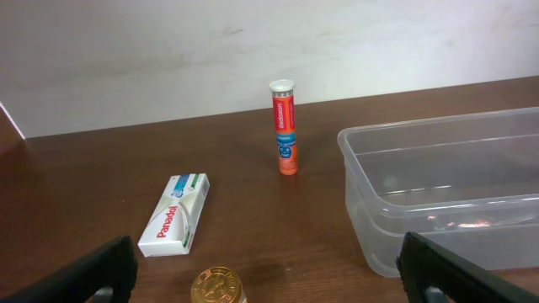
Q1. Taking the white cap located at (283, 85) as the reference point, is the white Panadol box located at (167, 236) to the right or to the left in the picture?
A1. Left.

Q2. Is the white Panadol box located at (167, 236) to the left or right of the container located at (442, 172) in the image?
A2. Left.

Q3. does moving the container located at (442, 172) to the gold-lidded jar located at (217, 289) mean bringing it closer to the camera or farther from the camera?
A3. Closer.

